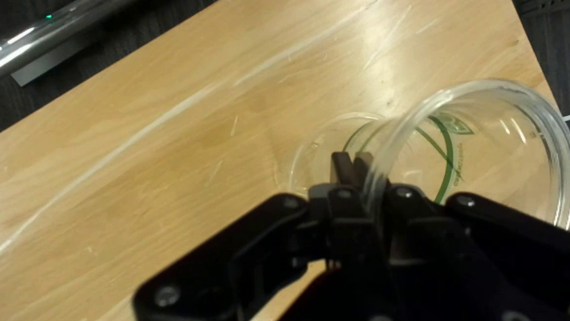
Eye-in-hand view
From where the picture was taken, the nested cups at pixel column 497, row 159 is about 15 in away.
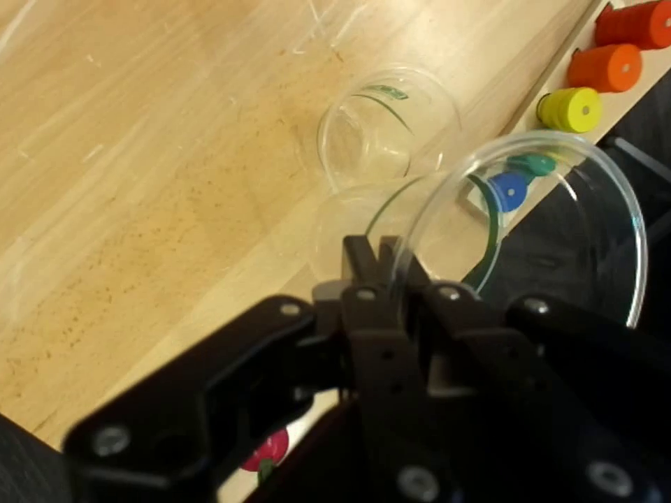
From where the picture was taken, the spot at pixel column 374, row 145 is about 17 in away.
